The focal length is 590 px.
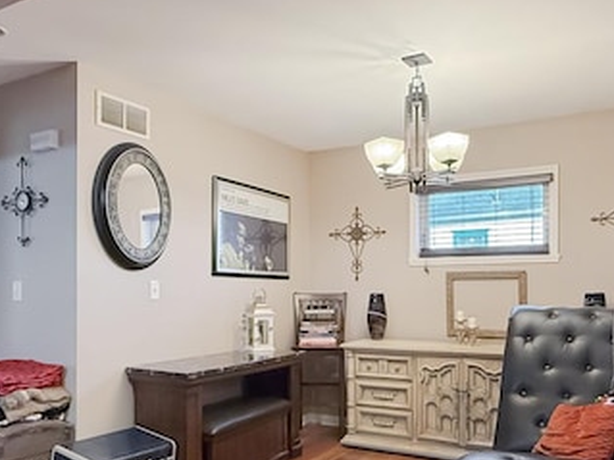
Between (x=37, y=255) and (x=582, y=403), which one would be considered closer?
(x=582, y=403)

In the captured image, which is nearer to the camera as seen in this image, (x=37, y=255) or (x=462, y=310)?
(x=37, y=255)

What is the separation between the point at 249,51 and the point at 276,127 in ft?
4.77

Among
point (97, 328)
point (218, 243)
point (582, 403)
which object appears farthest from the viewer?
point (218, 243)

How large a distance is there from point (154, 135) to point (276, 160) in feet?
4.59

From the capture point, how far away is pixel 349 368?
442cm

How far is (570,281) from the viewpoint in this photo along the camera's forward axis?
4.23 m

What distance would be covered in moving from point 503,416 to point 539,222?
2.11 m

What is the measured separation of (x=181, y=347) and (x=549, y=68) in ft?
9.11

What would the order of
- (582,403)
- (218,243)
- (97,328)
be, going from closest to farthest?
(582,403) < (97,328) < (218,243)

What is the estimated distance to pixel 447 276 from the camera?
467 centimetres

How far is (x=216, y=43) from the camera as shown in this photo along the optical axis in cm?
305

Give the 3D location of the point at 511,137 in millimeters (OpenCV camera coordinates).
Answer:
(1544, -689, 4530)

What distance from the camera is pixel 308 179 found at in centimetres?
539

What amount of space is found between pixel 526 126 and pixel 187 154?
2500mm

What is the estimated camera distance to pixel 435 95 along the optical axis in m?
3.87

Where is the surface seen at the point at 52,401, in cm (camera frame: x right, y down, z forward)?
(-131, 89, 301)

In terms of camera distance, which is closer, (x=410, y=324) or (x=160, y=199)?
(x=160, y=199)

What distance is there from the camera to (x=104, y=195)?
3.28 metres

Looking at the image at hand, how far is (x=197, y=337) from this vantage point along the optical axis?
397cm

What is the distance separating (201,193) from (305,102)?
93cm

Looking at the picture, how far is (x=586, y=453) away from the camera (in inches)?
86.8

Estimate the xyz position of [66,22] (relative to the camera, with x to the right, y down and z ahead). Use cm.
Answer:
(-109, -94, 278)
